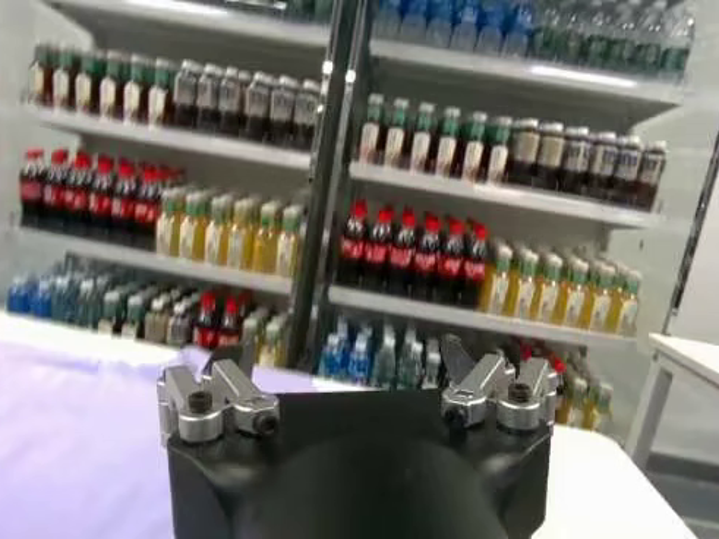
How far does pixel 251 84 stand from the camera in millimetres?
1384

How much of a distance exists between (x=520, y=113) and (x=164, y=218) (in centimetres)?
116.9

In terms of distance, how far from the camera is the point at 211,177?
1735 millimetres

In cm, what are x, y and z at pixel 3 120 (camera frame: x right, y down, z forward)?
(-103.2, -43.0, 140.2)

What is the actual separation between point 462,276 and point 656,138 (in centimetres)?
71.4

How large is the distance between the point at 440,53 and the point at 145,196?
3.097 ft

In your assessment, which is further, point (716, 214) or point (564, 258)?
point (716, 214)

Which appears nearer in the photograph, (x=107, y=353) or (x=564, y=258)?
(x=107, y=353)

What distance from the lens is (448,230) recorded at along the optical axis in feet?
4.766

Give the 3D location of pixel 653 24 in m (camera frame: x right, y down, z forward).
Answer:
(0.793, -0.660, 1.302)

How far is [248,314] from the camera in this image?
1.518 m

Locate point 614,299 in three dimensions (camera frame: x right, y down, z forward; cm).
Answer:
(72.7, 8.6, 137.7)

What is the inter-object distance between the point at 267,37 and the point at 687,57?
3.780 feet

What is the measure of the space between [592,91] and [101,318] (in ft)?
5.199

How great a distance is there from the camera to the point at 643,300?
1370 mm

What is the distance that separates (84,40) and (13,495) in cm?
175.2

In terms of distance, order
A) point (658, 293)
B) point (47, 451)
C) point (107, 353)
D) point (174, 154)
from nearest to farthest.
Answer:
point (47, 451) < point (107, 353) < point (658, 293) < point (174, 154)

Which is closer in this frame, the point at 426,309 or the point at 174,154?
the point at 426,309

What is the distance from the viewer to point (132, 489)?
14.17 inches

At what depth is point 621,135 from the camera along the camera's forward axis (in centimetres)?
161.9

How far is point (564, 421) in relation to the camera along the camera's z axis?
140.2 centimetres

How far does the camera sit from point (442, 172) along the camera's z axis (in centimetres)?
139.2

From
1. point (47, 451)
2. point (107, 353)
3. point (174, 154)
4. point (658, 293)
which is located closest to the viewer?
point (47, 451)
